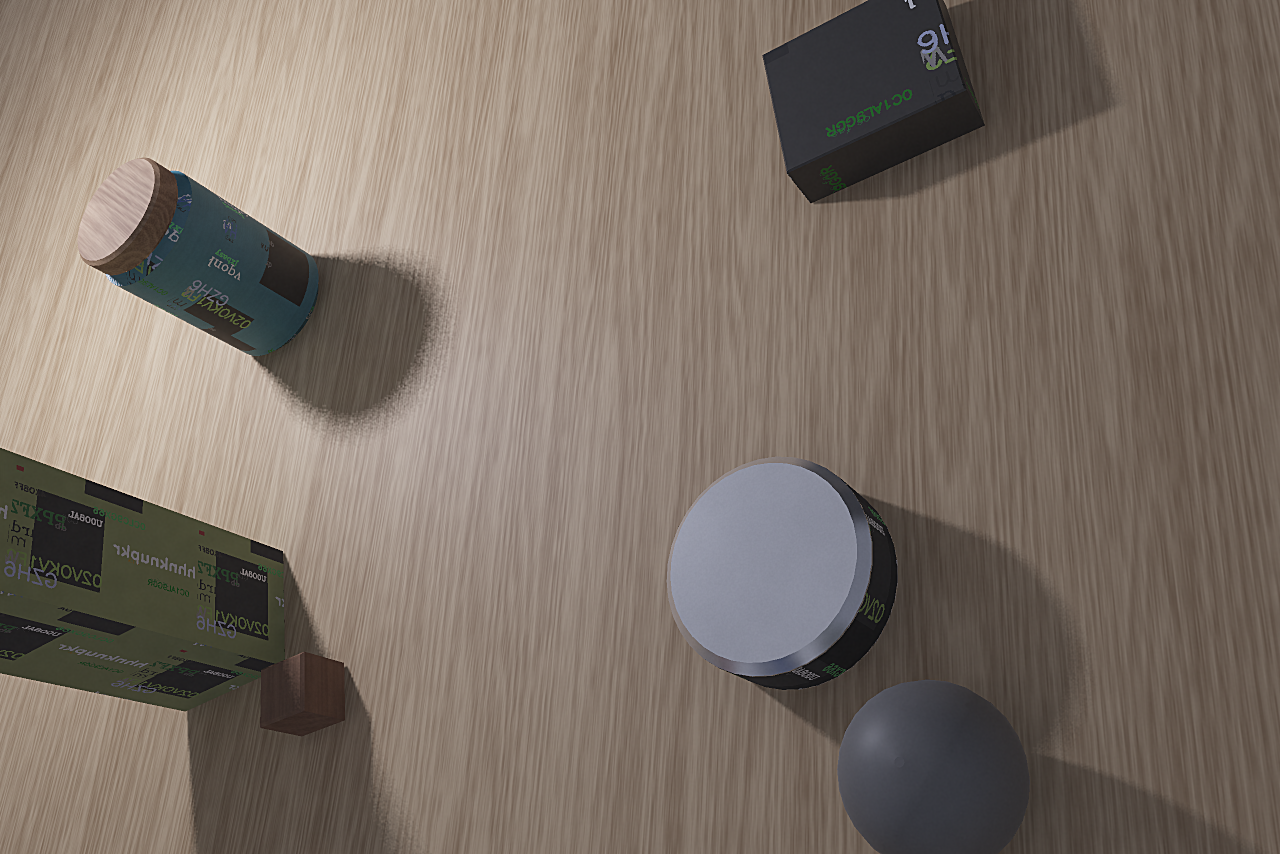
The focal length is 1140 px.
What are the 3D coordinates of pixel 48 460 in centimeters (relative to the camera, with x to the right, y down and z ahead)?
(-41.0, 2.3, 79.3)

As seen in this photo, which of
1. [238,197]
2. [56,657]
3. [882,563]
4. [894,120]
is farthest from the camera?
[238,197]

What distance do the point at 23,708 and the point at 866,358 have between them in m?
0.56

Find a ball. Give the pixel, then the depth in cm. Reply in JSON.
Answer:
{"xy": [933, 772], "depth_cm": 34.1}

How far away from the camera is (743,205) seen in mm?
542

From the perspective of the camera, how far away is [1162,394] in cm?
40.5

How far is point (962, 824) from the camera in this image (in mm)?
340

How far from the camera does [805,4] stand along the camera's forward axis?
56.9 centimetres

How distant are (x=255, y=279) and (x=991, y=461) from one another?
427mm

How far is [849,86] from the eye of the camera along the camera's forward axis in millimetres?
498

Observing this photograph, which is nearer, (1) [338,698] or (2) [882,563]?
(2) [882,563]

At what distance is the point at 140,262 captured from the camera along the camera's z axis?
0.61 m

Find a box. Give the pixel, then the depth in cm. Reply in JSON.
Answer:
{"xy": [869, 93], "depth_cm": 49.1}

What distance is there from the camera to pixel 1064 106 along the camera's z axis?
46.9 cm

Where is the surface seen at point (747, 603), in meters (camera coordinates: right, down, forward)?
(0.040, 0.065, 0.422)

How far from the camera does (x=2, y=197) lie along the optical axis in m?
1.00

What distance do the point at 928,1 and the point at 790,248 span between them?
0.392 ft

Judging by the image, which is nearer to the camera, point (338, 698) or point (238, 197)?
point (338, 698)

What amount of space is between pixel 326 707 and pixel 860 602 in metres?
0.28
